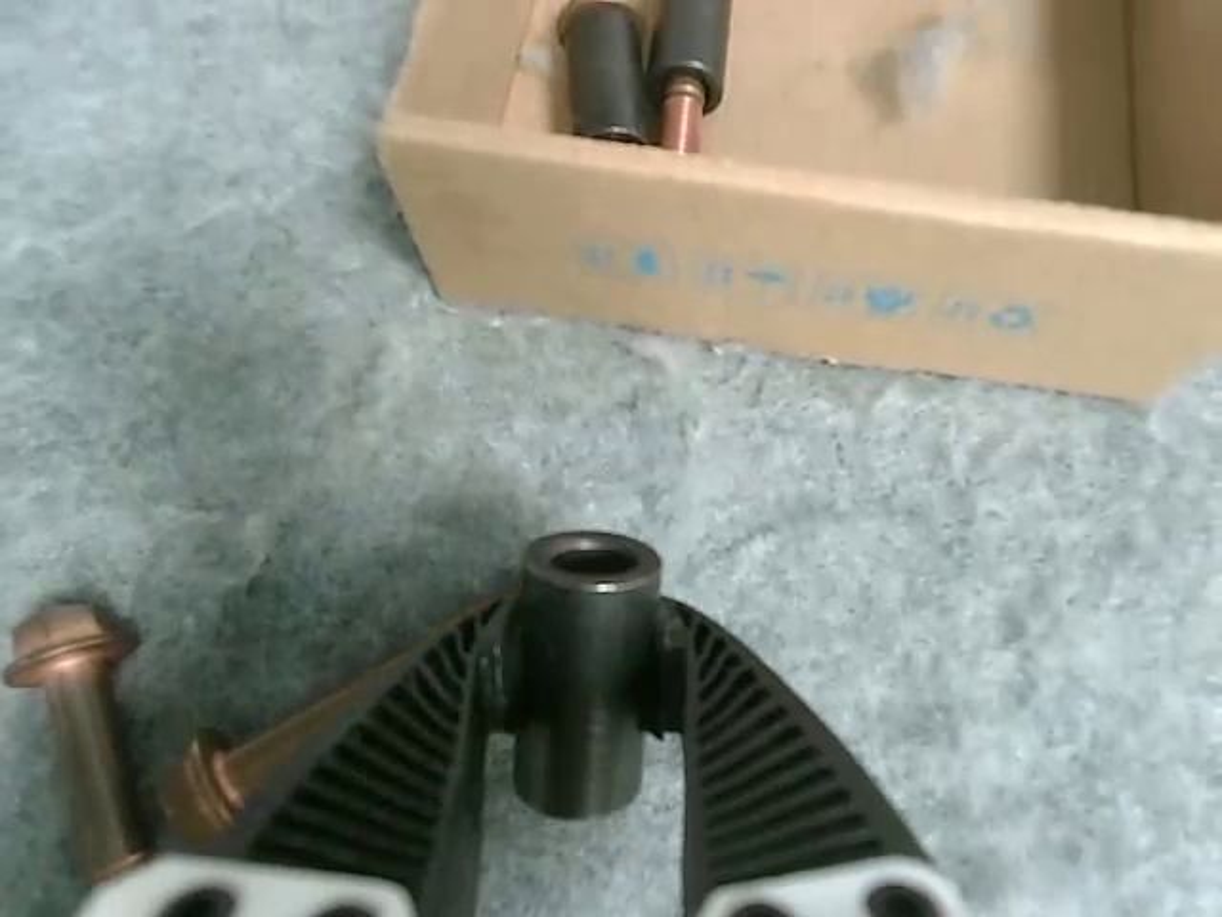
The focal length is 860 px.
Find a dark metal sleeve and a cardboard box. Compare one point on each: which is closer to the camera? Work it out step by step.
Dark metal sleeve: pixel (694, 29), depth ≈ 19.3 cm
Cardboard box: pixel (969, 230), depth ≈ 13.6 cm
Comparison: 13.6 < 19.3
Answer: cardboard box
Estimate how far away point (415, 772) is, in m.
0.092
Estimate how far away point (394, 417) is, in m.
0.176
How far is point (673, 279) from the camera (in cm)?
16.2
